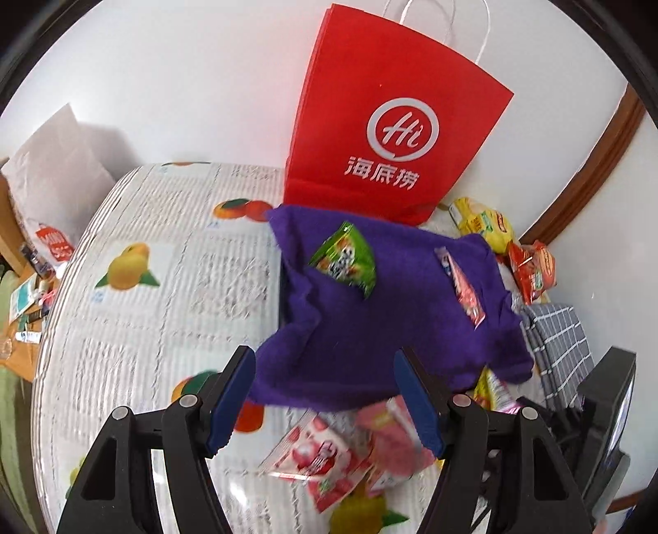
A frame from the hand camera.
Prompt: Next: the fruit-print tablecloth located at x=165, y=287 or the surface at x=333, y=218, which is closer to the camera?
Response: the fruit-print tablecloth located at x=165, y=287

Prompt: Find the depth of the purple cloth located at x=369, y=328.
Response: 25.9 cm

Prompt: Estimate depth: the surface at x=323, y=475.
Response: 15.4 cm

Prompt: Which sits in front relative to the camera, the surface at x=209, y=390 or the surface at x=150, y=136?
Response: the surface at x=209, y=390

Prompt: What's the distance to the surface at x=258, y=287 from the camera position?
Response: 25.6 cm

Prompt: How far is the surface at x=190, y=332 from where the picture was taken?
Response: 21.0 cm

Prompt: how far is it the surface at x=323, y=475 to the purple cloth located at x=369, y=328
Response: 15.3 cm

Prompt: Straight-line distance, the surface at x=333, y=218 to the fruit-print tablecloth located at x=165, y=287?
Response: 20.8 cm

